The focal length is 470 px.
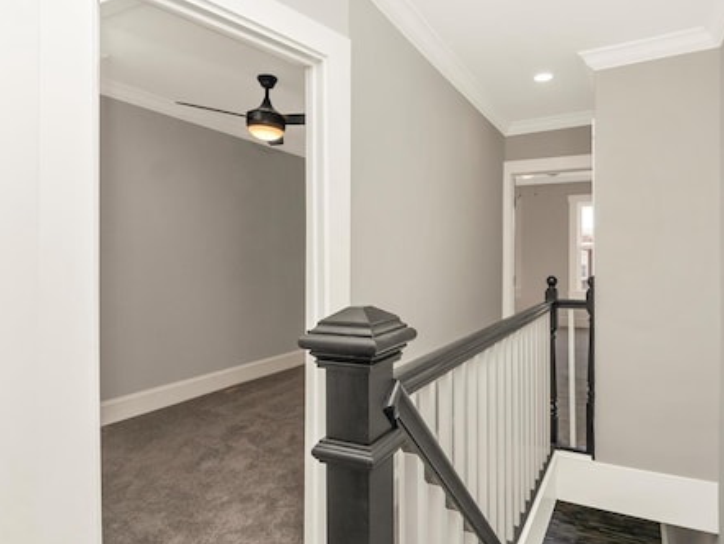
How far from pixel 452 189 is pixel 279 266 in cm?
244

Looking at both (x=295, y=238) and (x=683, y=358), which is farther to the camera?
(x=295, y=238)

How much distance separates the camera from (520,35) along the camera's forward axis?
2580 millimetres

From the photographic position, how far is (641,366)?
2708mm

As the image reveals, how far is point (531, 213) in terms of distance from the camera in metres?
8.47

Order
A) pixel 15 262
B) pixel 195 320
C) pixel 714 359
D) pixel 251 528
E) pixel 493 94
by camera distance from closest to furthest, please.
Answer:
pixel 15 262, pixel 251 528, pixel 714 359, pixel 493 94, pixel 195 320

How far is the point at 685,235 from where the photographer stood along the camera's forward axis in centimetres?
255

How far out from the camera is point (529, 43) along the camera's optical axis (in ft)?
8.78

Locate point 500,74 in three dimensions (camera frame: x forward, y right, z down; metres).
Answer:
(3.16, 0.98, -1.39)

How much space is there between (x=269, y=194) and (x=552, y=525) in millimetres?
4126

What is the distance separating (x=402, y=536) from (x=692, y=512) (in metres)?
2.56

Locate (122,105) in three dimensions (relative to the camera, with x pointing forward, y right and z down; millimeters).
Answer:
(3548, -1729, -1219)

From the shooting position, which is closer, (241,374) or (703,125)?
(703,125)

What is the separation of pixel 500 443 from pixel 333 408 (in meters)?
1.34

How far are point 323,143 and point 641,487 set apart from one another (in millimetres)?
2722

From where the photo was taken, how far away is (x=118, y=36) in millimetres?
2744

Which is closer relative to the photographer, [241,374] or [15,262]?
[15,262]

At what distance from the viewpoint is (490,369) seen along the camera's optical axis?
1.65 m

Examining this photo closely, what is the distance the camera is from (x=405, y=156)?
2.47m

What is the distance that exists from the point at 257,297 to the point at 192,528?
9.31 feet

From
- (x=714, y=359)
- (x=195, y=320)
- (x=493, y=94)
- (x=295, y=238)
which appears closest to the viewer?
(x=714, y=359)

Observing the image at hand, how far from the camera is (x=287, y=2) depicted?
1679mm

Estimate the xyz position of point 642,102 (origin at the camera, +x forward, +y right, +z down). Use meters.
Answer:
(2.69, 1.73, -1.04)
